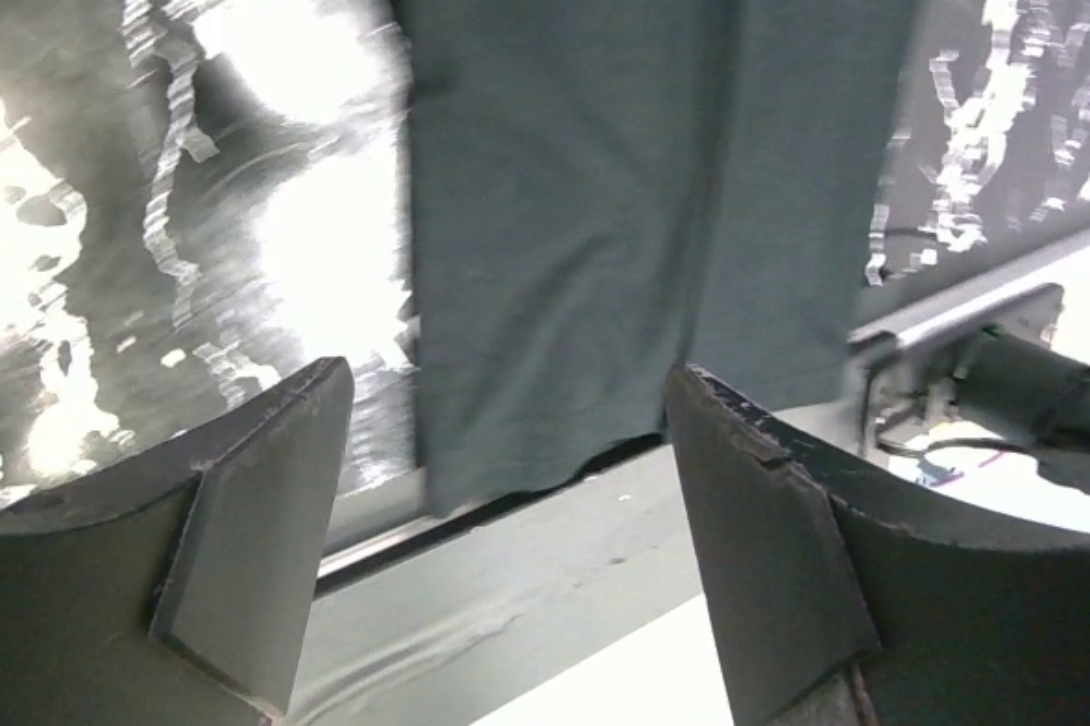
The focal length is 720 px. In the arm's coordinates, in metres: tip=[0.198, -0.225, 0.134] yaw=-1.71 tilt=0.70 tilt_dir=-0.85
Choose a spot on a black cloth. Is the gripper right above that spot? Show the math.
Black cloth: at (660, 28)
Spot straight below the gripper: (341, 234)
Offset right in the image ≈ 0.132 m
Offset up in the image ≈ 0.069 m
Image right, in the arm's axes = (cos(yaw), sin(yaw)) = (cos(-1.71), sin(-1.71)) = (-0.139, -0.990)
Image up, in the arm's axes = (-sin(yaw), cos(yaw)) = (0.990, -0.139)
Move = offset right × image right + offset up × image up = 0.132 × (-0.139, -0.990) + 0.069 × (0.990, -0.139) = (0.050, -0.140) m
New position = tip + move = (0.198, -0.225) + (0.050, -0.140) = (0.248, -0.365) m
Distance to move = √(0.050² + (-0.140)²) = 0.149 m
Lined up (within 0.02 m)? 0.149 ≥ 0.02, so no
